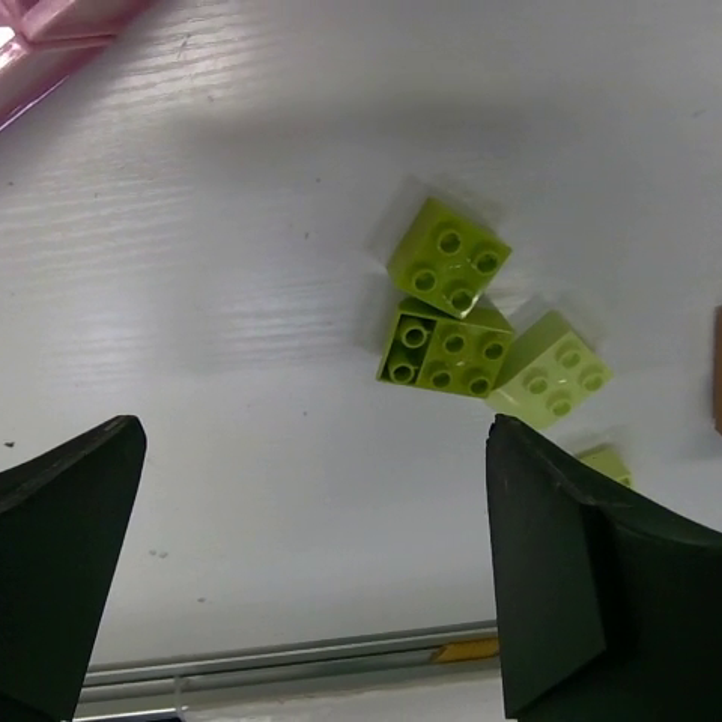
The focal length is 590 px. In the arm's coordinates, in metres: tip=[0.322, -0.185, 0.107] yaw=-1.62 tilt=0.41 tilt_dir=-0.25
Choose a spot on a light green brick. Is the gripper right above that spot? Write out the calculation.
Light green brick: pixel (447, 259)
Spot straight below the gripper: (282, 298)
Offset right in the picture ~ 0.058 m
Offset up in the picture ~ 0.022 m
Picture right, in the arm's axes = (cos(yaw), sin(yaw)) = (cos(-1.62), sin(-1.62)) = (-0.049, -0.999)
Picture up, in the arm's axes = (-sin(yaw), cos(yaw)) = (0.999, -0.049)
Move = offset right * picture right + offset up * picture up = 0.058 * (-0.049, -0.999) + 0.022 * (0.999, -0.049) = (0.019, -0.059) m
Goal = tip + move = (0.322, -0.185) + (0.019, -0.059) = (0.341, -0.244) m
Length of the move = sqrt(0.019**2 + (-0.059)**2) = 0.062 m
Lined up (within 0.02 m)? 0.062 >= 0.02, so no
